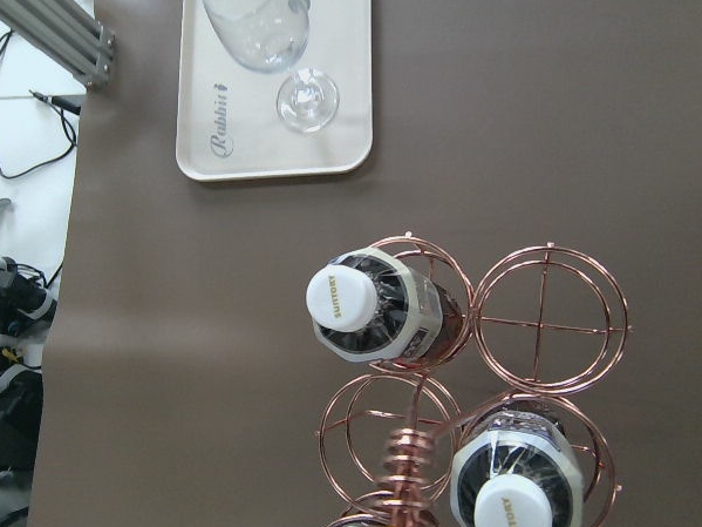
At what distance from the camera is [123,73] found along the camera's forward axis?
0.618m

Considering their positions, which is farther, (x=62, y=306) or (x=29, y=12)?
(x=62, y=306)

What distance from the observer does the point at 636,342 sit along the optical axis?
0.502 metres

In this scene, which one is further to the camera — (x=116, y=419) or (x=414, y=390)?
(x=116, y=419)

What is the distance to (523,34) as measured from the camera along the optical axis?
55.0 cm

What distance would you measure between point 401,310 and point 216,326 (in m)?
0.339

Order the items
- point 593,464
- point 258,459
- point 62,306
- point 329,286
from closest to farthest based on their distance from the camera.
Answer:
point 329,286 < point 593,464 < point 258,459 < point 62,306

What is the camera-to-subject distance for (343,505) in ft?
1.736

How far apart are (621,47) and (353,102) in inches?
10.45

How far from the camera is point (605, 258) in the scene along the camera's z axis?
51.5 cm

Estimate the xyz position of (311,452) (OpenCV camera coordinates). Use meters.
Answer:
(-0.040, 0.188, 0.540)

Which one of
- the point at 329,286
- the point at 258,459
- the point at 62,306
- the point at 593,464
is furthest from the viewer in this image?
the point at 62,306

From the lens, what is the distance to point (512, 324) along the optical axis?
523 millimetres

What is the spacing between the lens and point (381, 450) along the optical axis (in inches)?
20.84

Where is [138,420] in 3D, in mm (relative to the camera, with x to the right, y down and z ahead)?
(-225, 166, 572)

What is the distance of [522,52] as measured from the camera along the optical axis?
0.548 meters

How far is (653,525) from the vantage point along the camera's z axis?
0.483m

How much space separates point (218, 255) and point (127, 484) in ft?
0.849

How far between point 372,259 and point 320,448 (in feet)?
1.017

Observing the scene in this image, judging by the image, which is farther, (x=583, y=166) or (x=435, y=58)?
(x=435, y=58)

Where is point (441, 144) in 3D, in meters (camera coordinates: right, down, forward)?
(0.091, -0.119, 0.553)

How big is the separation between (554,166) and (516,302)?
0.449ft

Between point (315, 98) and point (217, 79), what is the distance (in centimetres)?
11.2
